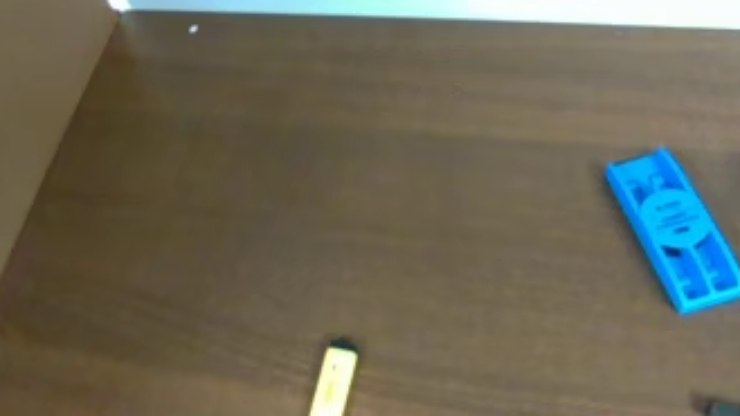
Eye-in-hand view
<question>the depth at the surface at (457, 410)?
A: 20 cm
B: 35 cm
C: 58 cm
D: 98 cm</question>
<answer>C</answer>
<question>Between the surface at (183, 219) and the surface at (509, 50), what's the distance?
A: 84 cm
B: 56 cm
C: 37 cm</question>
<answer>C</answer>
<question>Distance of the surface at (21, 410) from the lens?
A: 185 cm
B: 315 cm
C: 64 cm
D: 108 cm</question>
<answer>C</answer>
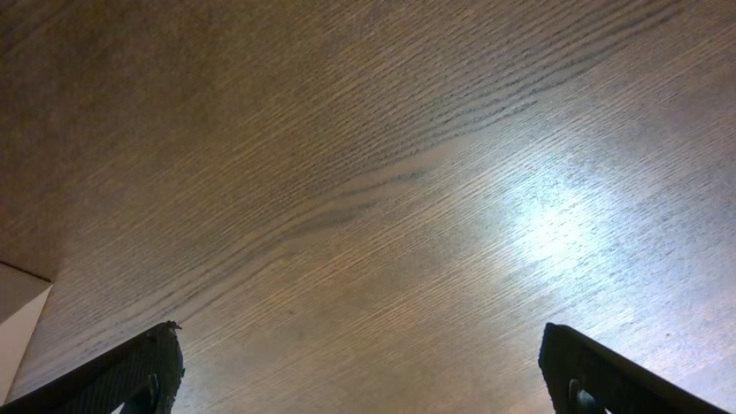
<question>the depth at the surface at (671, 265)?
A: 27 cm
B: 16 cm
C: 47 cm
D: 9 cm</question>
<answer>A</answer>
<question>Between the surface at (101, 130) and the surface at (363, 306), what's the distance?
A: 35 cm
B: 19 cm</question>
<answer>B</answer>
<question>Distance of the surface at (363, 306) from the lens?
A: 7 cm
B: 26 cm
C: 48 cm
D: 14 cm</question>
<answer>B</answer>
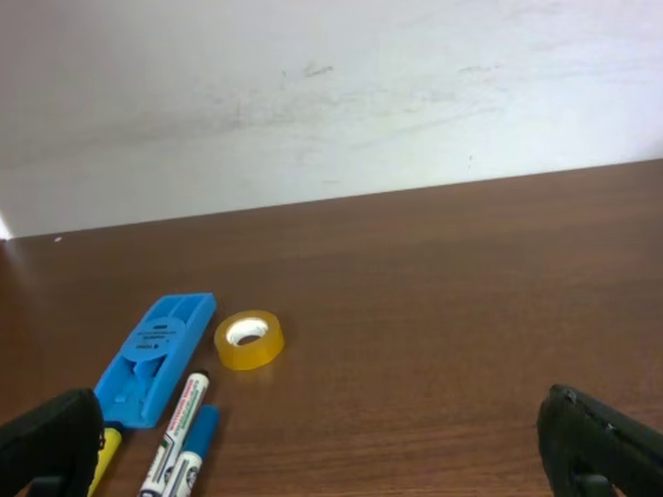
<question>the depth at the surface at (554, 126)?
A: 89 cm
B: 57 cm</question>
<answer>B</answer>
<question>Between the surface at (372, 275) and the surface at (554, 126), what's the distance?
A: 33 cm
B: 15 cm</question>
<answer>A</answer>
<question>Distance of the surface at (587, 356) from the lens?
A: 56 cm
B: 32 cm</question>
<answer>B</answer>
